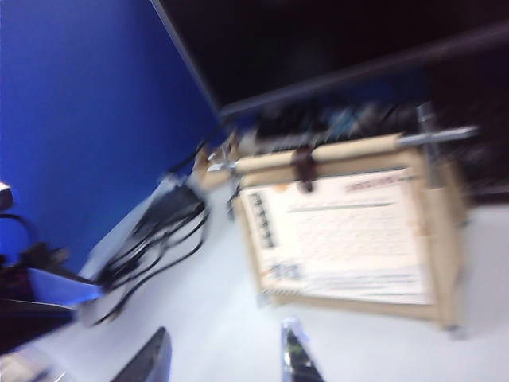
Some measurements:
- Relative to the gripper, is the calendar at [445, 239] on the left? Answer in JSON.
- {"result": false}
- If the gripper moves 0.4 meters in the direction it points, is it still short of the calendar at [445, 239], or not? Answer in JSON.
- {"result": false}
